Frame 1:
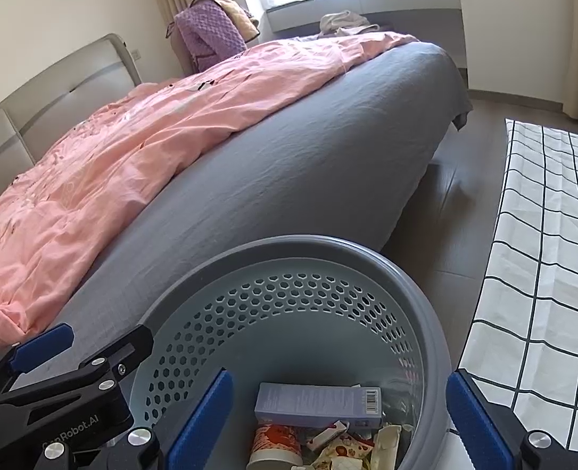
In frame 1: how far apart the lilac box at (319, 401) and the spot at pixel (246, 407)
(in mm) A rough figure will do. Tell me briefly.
The Euclidean distance from the lilac box at (319, 401) to the spot at pixel (246, 407) measures 98mm.

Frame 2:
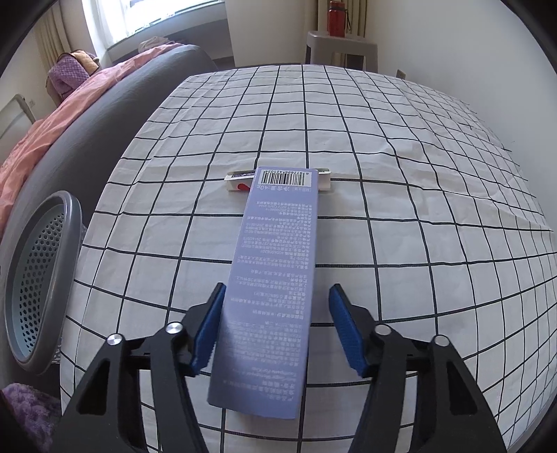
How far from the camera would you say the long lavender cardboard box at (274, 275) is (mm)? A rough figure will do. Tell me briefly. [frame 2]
The camera is separated from the long lavender cardboard box at (274, 275) by 102mm.

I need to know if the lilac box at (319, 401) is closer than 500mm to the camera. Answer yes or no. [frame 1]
yes

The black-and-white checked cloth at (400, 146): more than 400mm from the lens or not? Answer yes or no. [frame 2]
no

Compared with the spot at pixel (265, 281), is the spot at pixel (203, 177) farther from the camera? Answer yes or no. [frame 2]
yes

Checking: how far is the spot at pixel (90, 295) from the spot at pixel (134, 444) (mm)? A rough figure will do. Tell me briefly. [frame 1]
The 3D distance between the spot at pixel (90, 295) and the spot at pixel (134, 444) comes to 306mm.

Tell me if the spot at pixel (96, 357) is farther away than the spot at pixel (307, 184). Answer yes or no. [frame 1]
no

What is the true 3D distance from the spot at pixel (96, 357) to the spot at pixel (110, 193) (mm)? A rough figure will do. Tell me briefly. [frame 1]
The 3D distance between the spot at pixel (96, 357) and the spot at pixel (110, 193) comes to 317mm.

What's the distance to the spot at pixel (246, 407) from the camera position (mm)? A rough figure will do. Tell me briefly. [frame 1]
In camera coordinates, the spot at pixel (246, 407) has a depth of 367mm.

